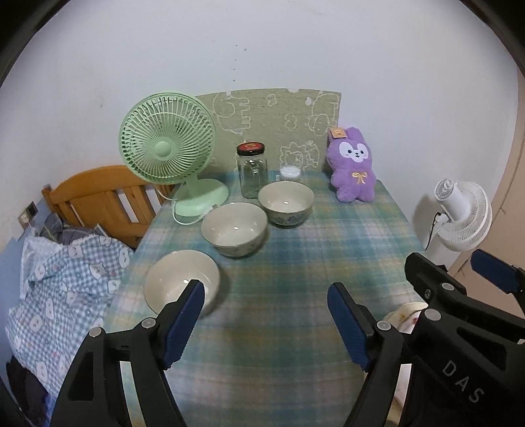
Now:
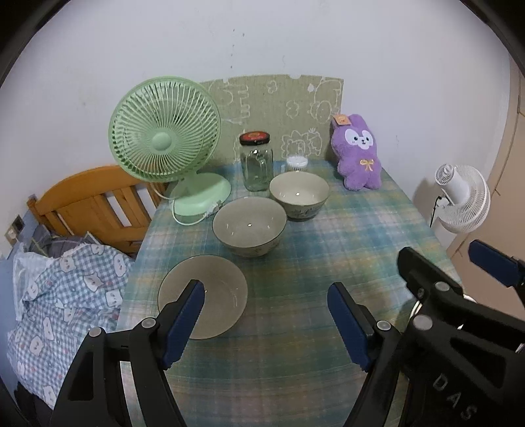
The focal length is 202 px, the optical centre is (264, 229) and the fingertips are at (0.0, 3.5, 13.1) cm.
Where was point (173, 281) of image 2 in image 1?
[159, 270]
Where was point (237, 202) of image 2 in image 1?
[225, 206]
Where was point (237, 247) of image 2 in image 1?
[217, 245]
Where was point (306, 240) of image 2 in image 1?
[288, 246]
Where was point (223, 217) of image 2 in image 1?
[211, 220]
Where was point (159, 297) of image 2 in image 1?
[147, 281]
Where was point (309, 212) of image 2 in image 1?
[292, 220]
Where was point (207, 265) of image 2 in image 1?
[188, 259]
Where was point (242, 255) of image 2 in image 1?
[225, 254]
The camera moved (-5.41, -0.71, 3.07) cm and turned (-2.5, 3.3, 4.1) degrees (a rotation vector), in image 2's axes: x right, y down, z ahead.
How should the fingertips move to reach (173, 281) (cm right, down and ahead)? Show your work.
Match in image 1: (159, 270)
Lens distortion: too large to triangulate
Estimated depth ≈ 25.9 cm
Right of the camera ≈ -12.9 cm
Down from the camera ≈ 7.3 cm
From the fingertips = (right, down, depth) - fingertips = (-12.9, 7.3, 25.9) - (0.0, 3.5, 13.1) = (-12.9, 3.8, 12.8) cm
Between the fingers? no
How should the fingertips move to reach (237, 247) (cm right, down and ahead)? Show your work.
Match in image 1: (217, 245)
Lens distortion: small
With the camera's turn undone = (217, 245) rotated by (2.5, -3.3, -4.1) degrees = (206, 240)
Disparity in x = 206 - 237 = -31 px
Pixels from centre = 206 - 264 = -58 px
Depth = (focal length × move right - pixels from centre × move ahead) / disparity = (202 × (-5.41) - (-58) × 3.07) / (-31) = (-1092.82 - (-178.06)) / (-31) = -914.76 / (-31) = 29.5 cm
Right of the camera = (x - centre x) × depth / focal length = (237 - 264) × 29.5 / 202 = -3.9 cm
Down from the camera = (y - centre y) × depth / focal length = (247 - 229) × 29.5 / 202 = 2.6 cm
From the fingertips = (right, down, depth) - fingertips = (-3.9, 2.6, 29.5) - (0.0, 3.5, 13.1) = (-3.9, -0.9, 16.4) cm
Between the fingers? no
